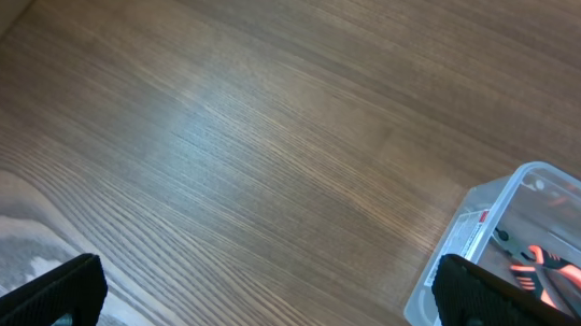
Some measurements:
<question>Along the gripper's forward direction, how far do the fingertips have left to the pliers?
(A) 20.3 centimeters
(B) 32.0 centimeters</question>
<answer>(A)</answer>
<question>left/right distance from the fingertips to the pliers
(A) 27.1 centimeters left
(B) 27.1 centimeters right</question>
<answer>(B)</answer>
